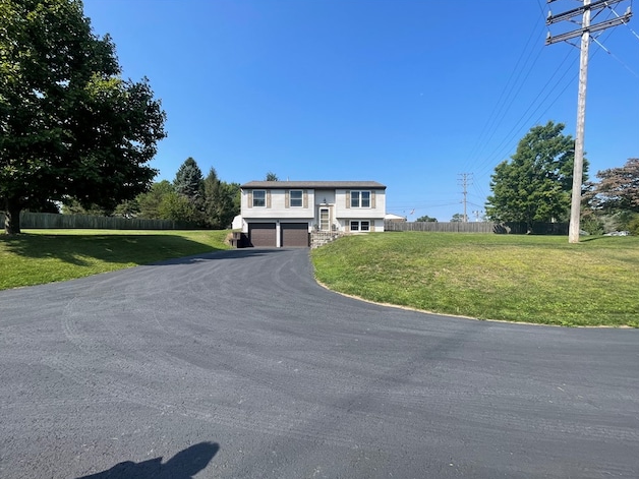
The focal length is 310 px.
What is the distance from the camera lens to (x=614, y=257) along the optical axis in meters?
11.2

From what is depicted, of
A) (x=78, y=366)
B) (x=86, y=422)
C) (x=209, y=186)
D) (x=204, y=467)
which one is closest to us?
(x=204, y=467)

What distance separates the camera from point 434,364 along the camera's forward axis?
12.1 ft

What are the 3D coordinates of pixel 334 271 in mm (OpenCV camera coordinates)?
(534, 1154, 11197)

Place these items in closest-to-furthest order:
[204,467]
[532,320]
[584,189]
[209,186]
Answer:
[204,467] → [532,320] → [584,189] → [209,186]

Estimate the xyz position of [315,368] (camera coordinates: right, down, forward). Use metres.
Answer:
(-0.04, 1.50, 3.56)

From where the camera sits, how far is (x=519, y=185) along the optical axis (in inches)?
1460

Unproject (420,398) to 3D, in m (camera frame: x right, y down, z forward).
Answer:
(0.97, 1.52, 2.94)

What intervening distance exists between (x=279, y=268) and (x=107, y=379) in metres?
8.89

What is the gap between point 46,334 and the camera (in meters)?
4.53

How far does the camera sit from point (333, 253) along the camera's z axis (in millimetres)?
16270

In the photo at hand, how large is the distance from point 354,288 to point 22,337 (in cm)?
655

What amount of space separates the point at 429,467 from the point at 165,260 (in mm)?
14635

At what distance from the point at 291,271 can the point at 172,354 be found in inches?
306

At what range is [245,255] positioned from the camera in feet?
56.4

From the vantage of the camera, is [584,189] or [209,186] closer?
[584,189]

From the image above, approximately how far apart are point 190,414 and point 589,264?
12.5 meters

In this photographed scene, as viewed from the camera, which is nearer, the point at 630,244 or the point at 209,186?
the point at 630,244

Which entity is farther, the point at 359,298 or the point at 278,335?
the point at 359,298

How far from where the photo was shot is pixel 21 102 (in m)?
11.6

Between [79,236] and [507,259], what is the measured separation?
67.2 ft

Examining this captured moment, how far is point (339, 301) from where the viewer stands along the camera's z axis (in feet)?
23.0

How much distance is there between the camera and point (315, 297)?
737cm
